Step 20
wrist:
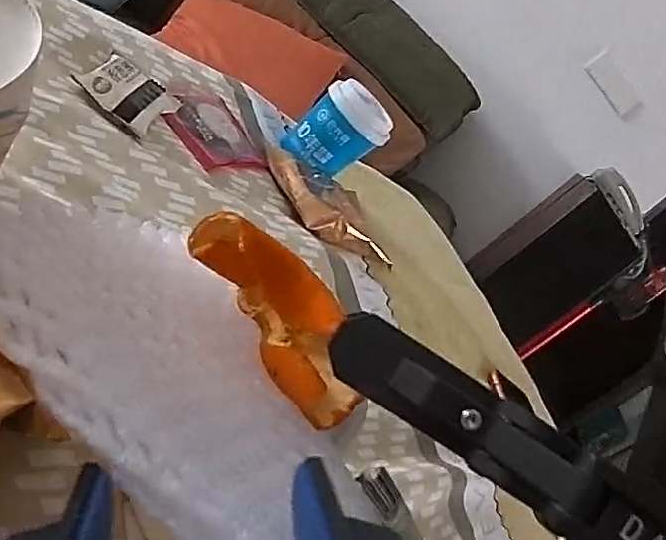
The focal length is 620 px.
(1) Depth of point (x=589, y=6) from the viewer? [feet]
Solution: 5.0ft
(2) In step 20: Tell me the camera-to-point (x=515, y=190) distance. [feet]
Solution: 5.6ft
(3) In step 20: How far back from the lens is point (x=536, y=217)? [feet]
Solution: 5.3ft
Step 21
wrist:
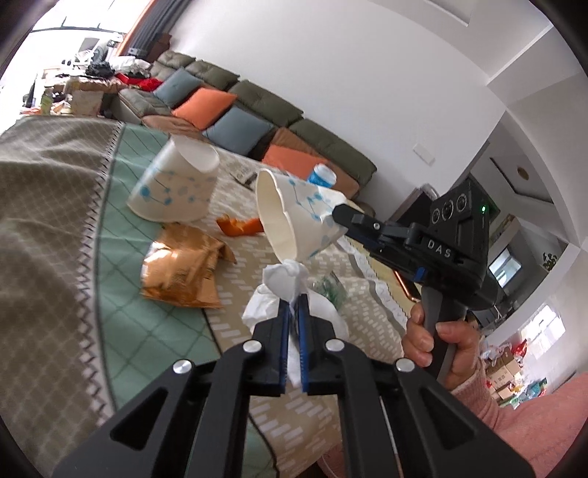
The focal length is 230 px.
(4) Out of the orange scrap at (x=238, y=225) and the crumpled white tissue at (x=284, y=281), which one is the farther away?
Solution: the orange scrap
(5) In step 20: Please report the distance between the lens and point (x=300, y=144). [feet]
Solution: 1.5ft
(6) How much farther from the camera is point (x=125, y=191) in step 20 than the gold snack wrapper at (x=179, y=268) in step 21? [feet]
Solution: 0.4ft
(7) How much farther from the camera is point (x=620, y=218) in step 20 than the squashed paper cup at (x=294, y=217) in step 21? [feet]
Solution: 4.1ft
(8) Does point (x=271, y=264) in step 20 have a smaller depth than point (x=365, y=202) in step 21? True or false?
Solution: true
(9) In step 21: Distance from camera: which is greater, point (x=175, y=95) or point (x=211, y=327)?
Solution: point (x=175, y=95)
